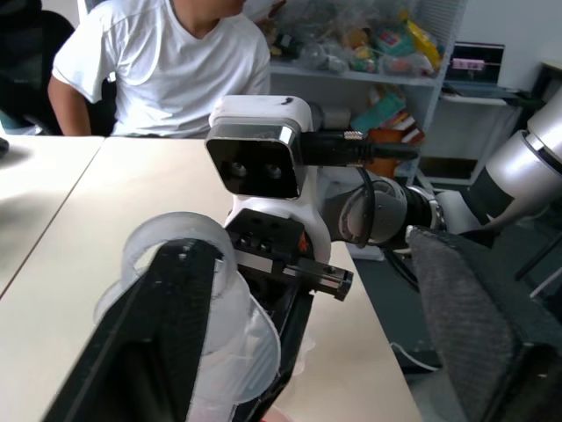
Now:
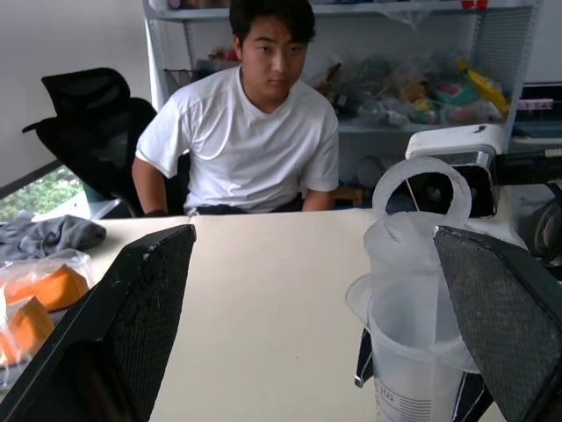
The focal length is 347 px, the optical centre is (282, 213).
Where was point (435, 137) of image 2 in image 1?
moved
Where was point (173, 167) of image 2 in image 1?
[97, 91]
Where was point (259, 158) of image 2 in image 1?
[190, 88]
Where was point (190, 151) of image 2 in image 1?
[115, 75]
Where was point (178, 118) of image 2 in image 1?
[101, 35]
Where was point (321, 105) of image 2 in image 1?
[254, 35]
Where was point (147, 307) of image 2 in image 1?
on the gripper
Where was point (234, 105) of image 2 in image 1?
[162, 26]
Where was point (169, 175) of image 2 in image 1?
[92, 100]
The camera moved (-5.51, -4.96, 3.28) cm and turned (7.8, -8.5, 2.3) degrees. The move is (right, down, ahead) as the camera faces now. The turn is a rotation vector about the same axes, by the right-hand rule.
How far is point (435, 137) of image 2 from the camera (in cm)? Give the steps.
In image 1: it moved, so can't triangulate
Depth ≈ 19.4 cm
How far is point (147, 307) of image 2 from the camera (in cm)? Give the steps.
In image 1: it moves with the camera, so can't triangulate
Depth ≈ 6.9 cm
